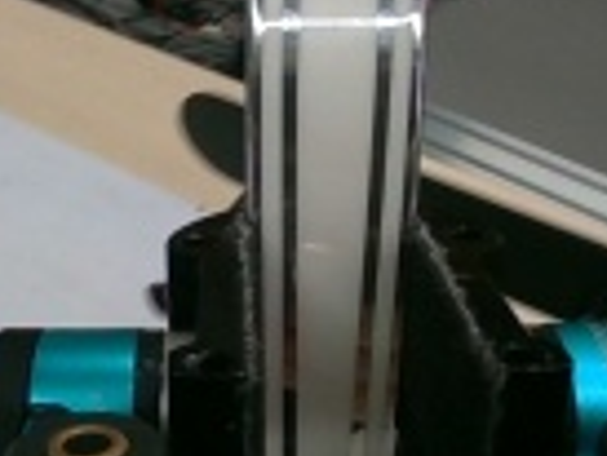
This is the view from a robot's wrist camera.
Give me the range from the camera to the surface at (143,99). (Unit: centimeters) 49.8 cm
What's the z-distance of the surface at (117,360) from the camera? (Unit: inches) 3.3 in
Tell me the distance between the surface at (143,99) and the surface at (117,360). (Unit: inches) 16.8 in
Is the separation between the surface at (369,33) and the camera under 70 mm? No
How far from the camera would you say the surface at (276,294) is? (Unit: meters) 0.097 m
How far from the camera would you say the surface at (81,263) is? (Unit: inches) 16.4 in
